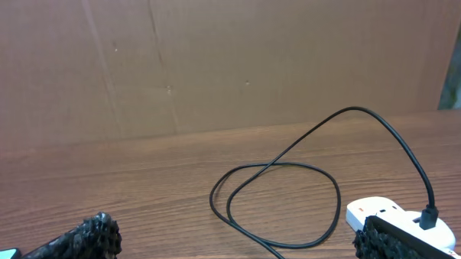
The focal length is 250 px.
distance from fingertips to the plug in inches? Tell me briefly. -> Something like 8.7 inches.
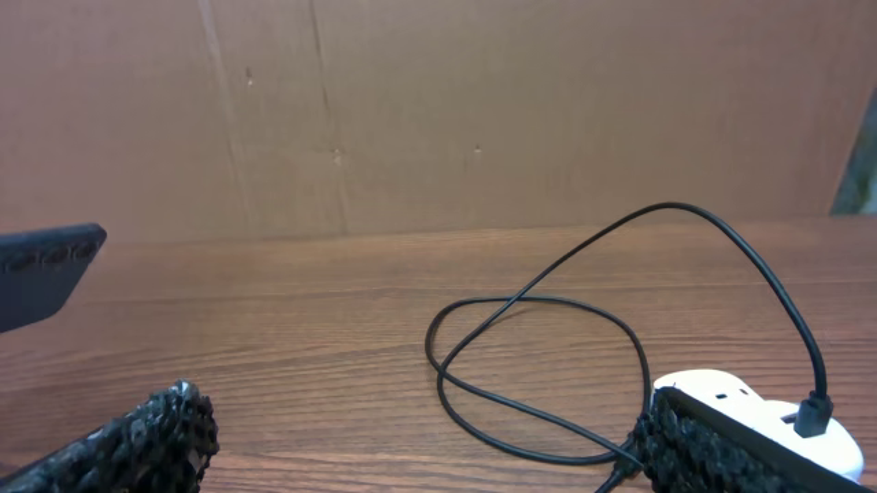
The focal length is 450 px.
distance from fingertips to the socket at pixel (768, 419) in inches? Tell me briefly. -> Something like 9.4 inches.
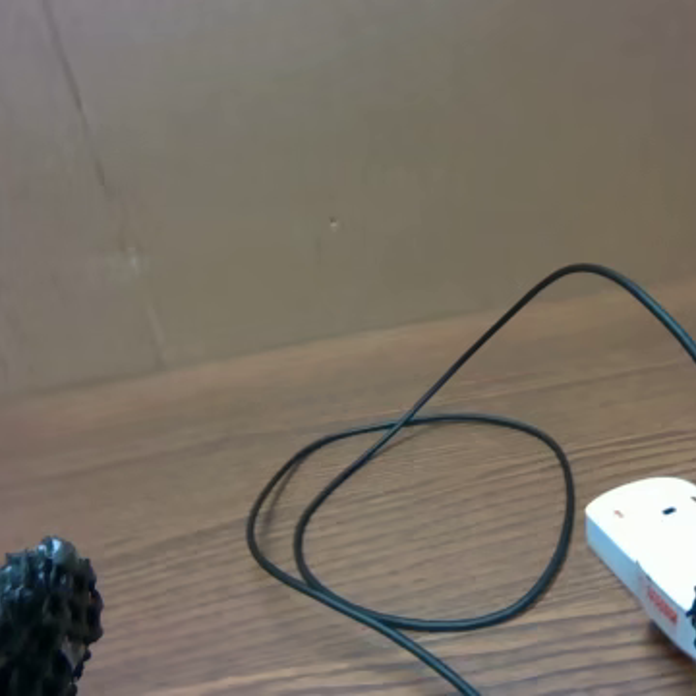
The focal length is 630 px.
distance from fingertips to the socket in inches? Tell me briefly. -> Something like 8.1 inches.
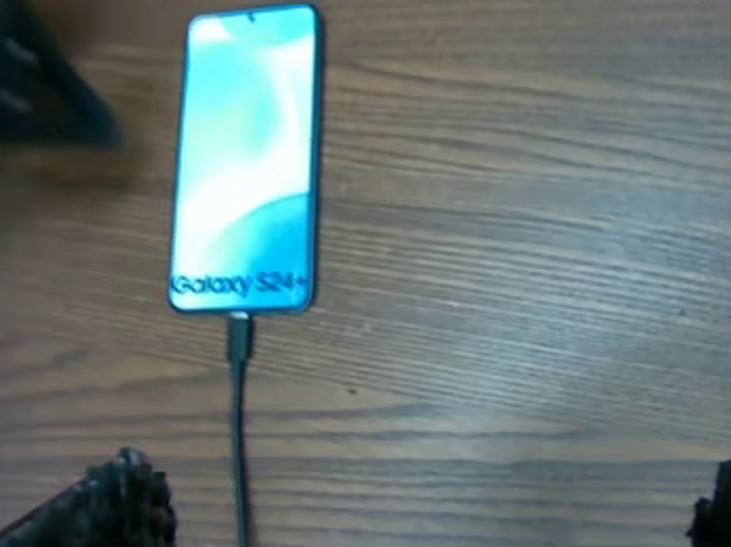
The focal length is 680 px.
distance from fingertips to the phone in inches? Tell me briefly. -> Something like 10.8 inches.
